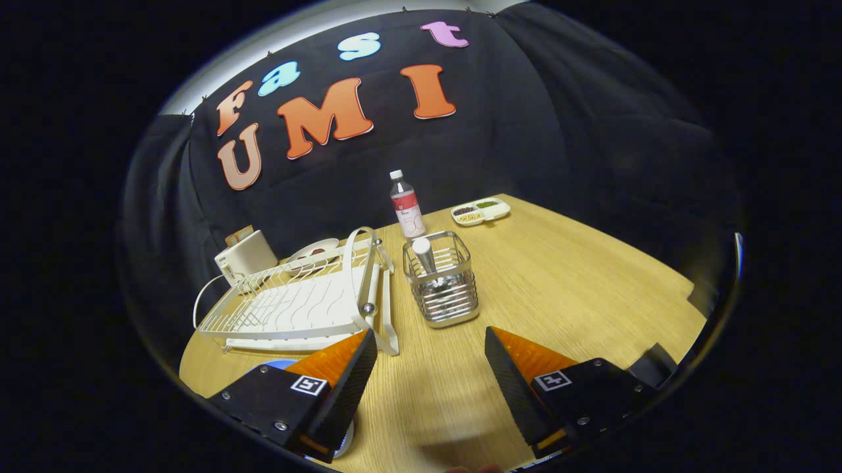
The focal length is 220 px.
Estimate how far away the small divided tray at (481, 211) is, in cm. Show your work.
True size ≈ 15.9 cm
Opposite edges: (452, 219), (509, 205)
Apparent size = √((509 − 452)² + (219 − 205)²) = 59 px
Distance = focal length × true size ÷ apparent size = 220 × 15.9 ÷ 59 = 59.3 cm
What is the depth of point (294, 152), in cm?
62.8
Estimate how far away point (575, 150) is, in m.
0.629
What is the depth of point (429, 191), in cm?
76.3
